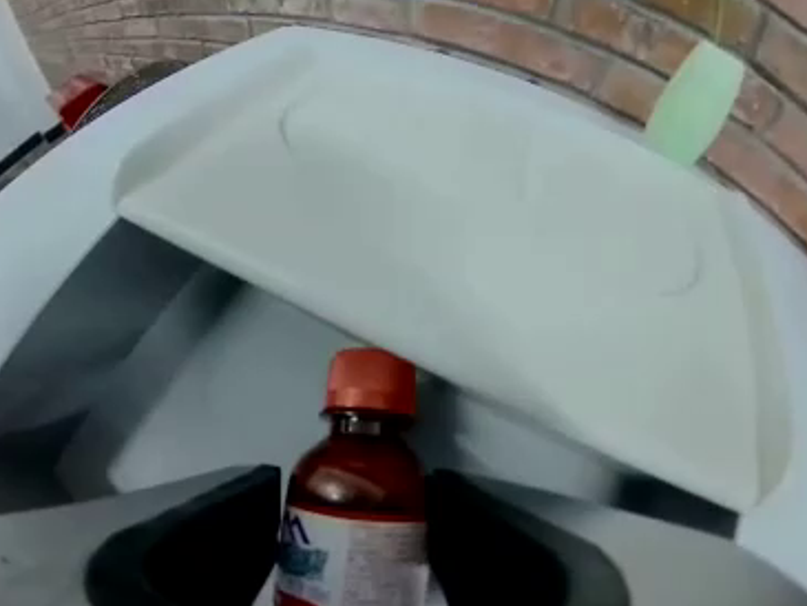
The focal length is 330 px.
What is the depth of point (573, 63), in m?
0.28
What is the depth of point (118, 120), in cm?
29.5
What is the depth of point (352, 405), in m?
0.09
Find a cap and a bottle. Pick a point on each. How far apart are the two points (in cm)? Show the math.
Cap: pixel (365, 377), depth ≈ 9.3 cm
Bottle: pixel (326, 529), depth ≈ 7.4 cm
Gap in the image plane ≈ 3.7 cm
Depth gap = 9.3 - 7.4 = 1.9 cm
Total distance = √(gap in the image plane² + depth gap²) = √(3.7² + 1.9²) = 4.2 cm
